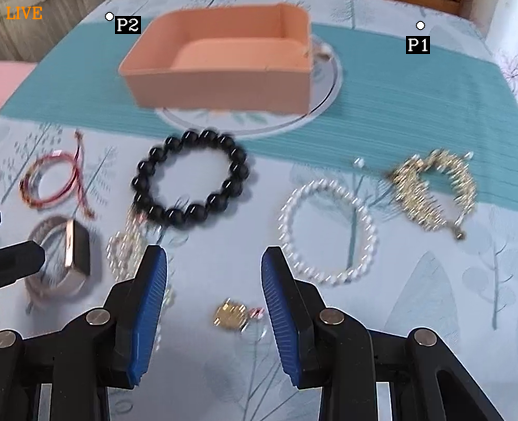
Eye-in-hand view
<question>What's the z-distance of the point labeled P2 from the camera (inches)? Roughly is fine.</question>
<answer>Judging by eye, the point labeled P2 is 16in from the camera.</answer>
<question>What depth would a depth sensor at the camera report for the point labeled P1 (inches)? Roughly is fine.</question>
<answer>The depth at the point labeled P1 is 14in.</answer>
